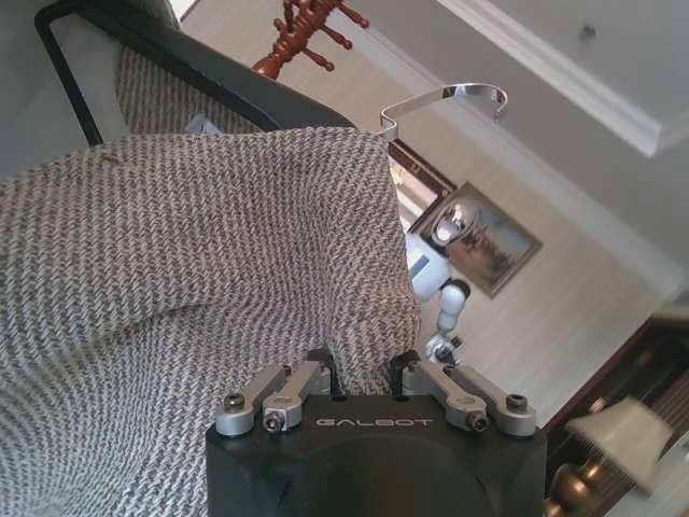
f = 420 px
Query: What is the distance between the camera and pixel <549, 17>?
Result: 2.30 metres
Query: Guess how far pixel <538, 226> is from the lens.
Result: 3.42 metres
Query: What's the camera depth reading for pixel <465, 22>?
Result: 2.65 metres
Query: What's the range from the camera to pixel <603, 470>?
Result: 2.04 metres
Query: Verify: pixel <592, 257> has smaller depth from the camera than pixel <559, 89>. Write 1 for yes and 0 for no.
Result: 0
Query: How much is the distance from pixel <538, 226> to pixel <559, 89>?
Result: 1.21 metres
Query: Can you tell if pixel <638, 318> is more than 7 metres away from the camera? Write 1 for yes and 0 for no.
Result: 0
